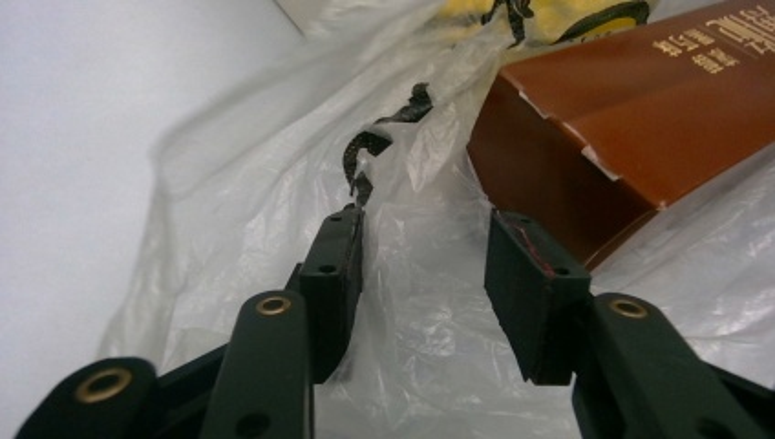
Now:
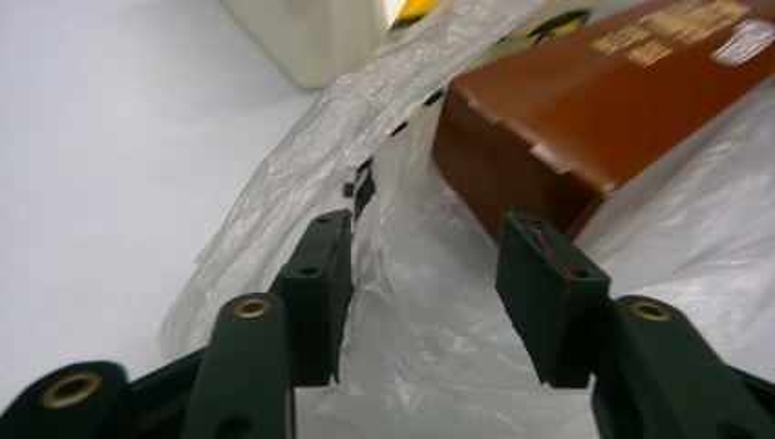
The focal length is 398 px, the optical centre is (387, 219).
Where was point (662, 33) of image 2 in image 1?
[731, 38]
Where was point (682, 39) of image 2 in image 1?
[753, 45]
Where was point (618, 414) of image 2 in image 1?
on the gripper
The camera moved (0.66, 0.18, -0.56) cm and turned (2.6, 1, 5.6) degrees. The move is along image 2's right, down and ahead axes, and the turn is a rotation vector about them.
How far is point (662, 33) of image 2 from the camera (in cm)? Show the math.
Same point in image 1: (731, 38)
Lens distortion: small
With the camera's turn undone = (731, 38) rotated by (-2.6, -1, -5.6) degrees = (694, 31)
Disparity in x = 694 - 662 = 32 px
Pixels from centre = 694 - 387 = 307 px
Depth = (focal length * move right - pixels from centre * move ahead) / disparity = (398 * 0.66 - 307 * (-0.56)) / 32 = (262.68 - (-171.92)) / 32 = 434.6 / 32 = 13.6 cm
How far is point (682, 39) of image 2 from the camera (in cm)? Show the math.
Same point in image 1: (753, 45)
Lens distortion: small
With the camera's turn undone = (753, 45) rotated by (-2.6, -1, -5.6) degrees = (716, 35)
Disparity in x = 716 - 682 = 34 px
Pixels from centre = 716 - 387 = 329 px
Depth = (focal length * move right - pixels from centre * move ahead) / disparity = (398 * 0.66 - 329 * (-0.56)) / 34 = (262.68 - (-184.24)) / 34 = 446.92 / 34 = 13.1 cm
